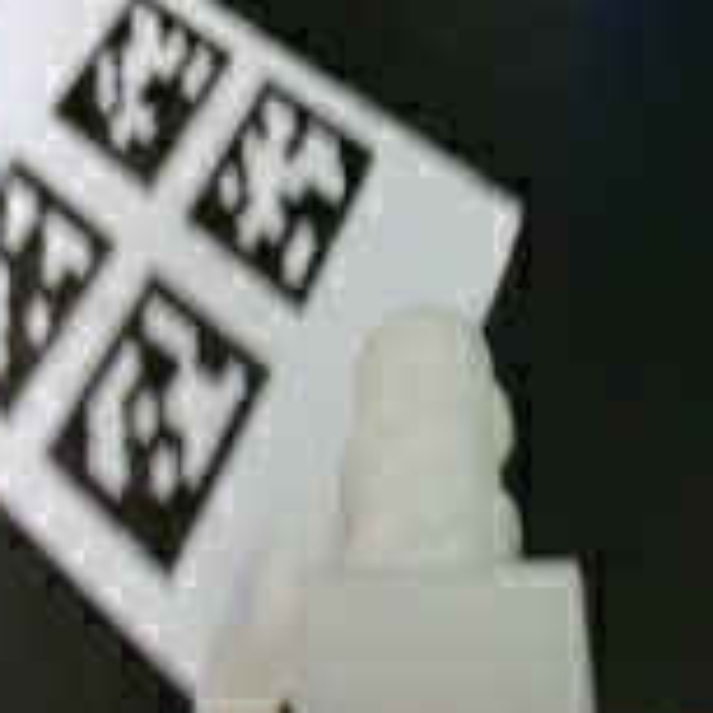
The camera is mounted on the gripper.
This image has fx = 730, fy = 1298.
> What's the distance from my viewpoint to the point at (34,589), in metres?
Approximately 0.199 m
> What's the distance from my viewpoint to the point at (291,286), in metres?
Approximately 0.231 m
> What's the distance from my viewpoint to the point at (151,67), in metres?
Approximately 0.270 m
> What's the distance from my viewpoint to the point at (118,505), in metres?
Approximately 0.207 m
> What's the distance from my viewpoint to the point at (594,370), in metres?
Approximately 0.214 m
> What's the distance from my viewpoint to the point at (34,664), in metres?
Approximately 0.191 m
